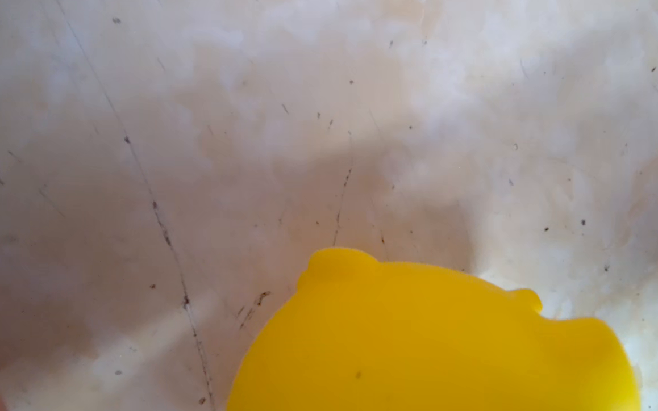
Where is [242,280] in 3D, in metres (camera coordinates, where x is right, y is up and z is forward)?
(-0.031, -0.027, 0.149)

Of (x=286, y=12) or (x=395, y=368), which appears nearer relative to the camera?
(x=395, y=368)

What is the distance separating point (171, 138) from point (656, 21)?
0.23 meters

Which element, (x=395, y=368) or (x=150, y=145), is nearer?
(x=395, y=368)

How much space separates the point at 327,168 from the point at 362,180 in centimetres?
1.5

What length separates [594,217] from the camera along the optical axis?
0.17 metres

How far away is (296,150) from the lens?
150 millimetres

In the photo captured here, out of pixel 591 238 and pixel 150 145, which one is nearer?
pixel 150 145

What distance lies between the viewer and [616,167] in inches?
6.84

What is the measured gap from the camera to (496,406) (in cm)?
7.0

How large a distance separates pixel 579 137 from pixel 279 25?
14.2 cm

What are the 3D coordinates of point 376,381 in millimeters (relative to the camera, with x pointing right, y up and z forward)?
(10, -34, 76)

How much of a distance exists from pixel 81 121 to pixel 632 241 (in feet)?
0.80

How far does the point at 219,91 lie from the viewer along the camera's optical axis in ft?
0.48

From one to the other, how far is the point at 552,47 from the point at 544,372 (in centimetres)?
14.9

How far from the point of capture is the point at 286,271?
0.495ft

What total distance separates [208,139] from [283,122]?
0.03 metres

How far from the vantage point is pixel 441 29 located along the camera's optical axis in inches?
6.21

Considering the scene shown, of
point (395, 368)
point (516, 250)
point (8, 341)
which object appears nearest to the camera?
point (395, 368)

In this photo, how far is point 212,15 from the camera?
0.476ft

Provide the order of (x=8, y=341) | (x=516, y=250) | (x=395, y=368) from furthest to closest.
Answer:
(x=516, y=250)
(x=8, y=341)
(x=395, y=368)

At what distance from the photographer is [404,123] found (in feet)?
0.51

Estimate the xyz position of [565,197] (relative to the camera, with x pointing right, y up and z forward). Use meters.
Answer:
(0.115, 0.004, 0.169)
